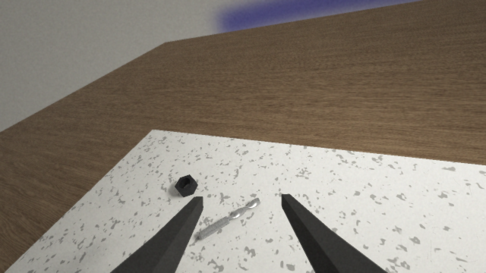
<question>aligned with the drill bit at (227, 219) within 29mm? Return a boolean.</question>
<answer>False</answer>
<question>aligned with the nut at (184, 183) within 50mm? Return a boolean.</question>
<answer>False</answer>
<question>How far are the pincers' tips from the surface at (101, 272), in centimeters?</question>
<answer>About 26cm</answer>
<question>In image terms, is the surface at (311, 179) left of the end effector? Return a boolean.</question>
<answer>False</answer>
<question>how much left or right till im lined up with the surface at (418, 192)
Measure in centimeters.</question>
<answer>23cm to the right</answer>
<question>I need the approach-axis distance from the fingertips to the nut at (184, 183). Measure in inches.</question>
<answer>About 7in</answer>
